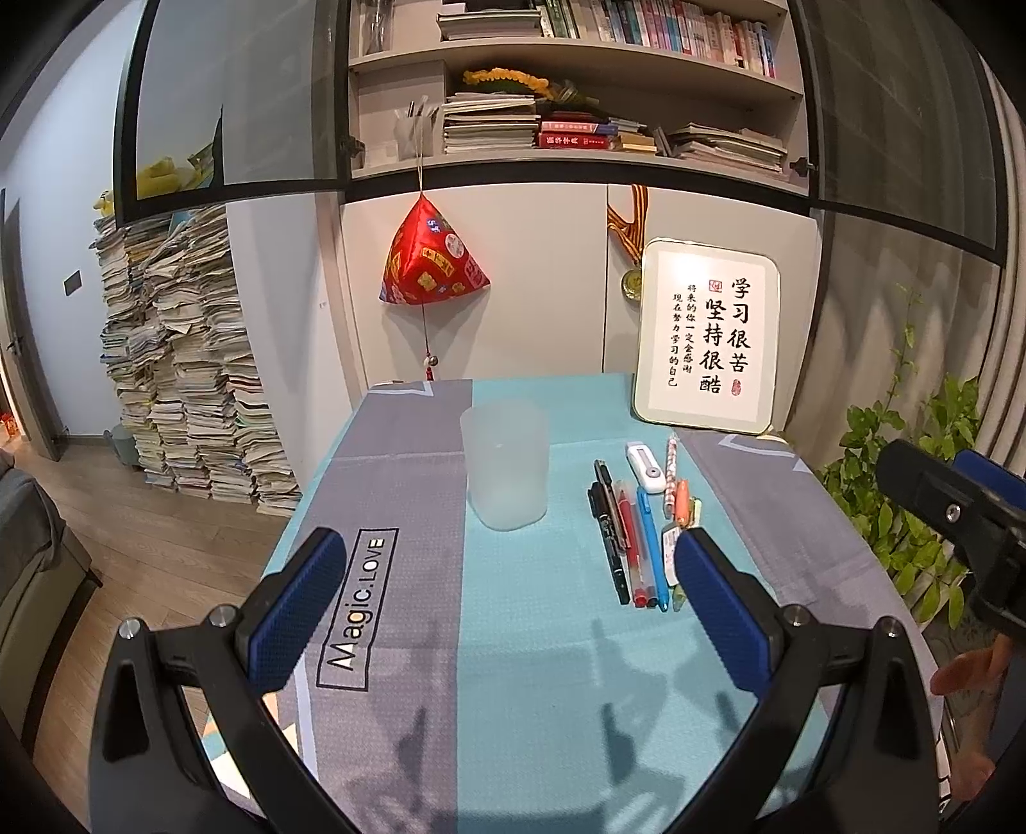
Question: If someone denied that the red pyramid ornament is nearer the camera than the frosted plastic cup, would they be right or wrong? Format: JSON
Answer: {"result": "right"}

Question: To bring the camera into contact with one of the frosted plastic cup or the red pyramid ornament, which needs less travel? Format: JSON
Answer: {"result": "the frosted plastic cup"}

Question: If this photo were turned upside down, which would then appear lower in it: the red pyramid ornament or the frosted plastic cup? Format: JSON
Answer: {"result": "the red pyramid ornament"}

